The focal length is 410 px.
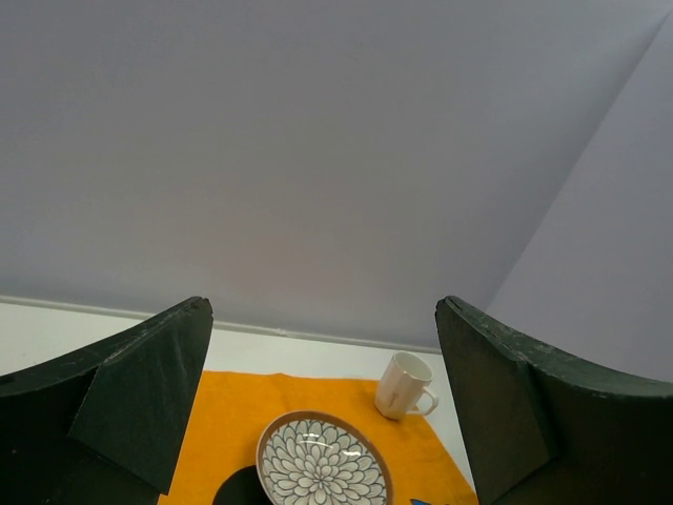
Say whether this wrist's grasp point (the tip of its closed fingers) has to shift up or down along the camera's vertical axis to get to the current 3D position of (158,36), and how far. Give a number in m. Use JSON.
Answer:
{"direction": "up", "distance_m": 0.329}

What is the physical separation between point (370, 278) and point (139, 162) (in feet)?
1.699

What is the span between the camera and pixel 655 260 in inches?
31.21

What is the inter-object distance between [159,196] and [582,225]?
2.927 ft

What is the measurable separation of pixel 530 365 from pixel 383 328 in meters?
0.958

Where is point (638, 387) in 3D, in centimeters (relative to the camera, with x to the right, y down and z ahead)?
(4.7, 2.0, 6.4)

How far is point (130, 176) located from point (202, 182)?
0.360 ft

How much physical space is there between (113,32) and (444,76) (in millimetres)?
536

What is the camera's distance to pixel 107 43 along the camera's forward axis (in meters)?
0.559

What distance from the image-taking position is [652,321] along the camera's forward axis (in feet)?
2.563

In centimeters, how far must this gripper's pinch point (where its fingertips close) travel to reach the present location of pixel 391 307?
86.6

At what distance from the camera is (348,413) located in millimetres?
741

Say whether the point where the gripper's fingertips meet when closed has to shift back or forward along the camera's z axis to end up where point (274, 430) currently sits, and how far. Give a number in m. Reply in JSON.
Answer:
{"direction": "forward", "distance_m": 0.463}

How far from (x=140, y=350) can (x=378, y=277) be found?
0.848m

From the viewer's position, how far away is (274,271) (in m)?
0.834

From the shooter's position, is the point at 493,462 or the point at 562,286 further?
the point at 562,286

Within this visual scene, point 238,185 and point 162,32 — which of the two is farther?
point 238,185

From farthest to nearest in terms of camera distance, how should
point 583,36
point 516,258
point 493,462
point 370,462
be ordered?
point 516,258 → point 583,36 → point 370,462 → point 493,462

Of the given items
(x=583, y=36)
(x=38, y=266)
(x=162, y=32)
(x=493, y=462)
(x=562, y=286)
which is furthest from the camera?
(x=562, y=286)

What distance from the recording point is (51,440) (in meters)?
0.069

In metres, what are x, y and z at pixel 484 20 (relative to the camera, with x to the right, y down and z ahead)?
(0.256, -0.420, 0.719)

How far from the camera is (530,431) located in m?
0.079

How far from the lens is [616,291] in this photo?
0.846 metres

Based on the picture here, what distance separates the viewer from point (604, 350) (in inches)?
33.28

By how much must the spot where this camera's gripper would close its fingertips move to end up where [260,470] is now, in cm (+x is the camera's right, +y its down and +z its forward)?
(-9.7, 26.0, 38.3)

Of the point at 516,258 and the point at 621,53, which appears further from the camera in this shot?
the point at 516,258

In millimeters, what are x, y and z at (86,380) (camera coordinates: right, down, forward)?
(-49, 23, 78)
